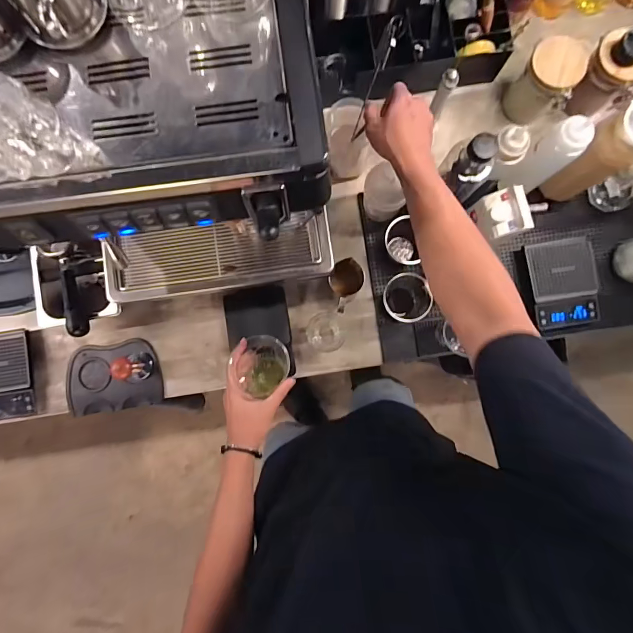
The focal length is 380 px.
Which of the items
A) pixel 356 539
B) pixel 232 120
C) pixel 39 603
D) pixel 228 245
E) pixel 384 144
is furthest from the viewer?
pixel 39 603

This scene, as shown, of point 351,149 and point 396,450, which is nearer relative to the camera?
point 396,450

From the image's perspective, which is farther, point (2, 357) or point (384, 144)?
point (2, 357)

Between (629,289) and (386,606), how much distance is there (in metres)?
0.848

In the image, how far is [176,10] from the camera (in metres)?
0.369

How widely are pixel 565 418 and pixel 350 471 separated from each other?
0.287 m

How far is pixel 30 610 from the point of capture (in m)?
1.556

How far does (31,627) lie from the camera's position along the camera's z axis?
1.548 meters

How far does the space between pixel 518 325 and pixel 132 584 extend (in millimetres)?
1838

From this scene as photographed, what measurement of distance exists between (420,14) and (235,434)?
889mm

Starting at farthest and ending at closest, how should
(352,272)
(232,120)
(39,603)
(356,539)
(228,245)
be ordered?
(39,603), (352,272), (228,245), (356,539), (232,120)

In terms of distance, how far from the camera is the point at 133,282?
0.682m

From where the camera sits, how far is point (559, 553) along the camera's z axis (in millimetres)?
222

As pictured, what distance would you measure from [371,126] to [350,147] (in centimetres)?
24.8

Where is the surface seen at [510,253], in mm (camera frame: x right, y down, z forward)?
(428, -139, 846)

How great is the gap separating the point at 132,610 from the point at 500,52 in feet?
7.105

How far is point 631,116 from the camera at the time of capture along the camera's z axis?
606mm

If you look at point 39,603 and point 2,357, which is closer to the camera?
point 2,357

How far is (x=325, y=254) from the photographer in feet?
2.220

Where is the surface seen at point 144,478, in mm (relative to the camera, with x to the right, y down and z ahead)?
(-706, 664, 1578)

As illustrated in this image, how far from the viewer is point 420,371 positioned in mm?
1520

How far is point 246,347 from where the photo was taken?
0.616 m

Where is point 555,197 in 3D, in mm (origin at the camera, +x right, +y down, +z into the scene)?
(524, -260, 840)
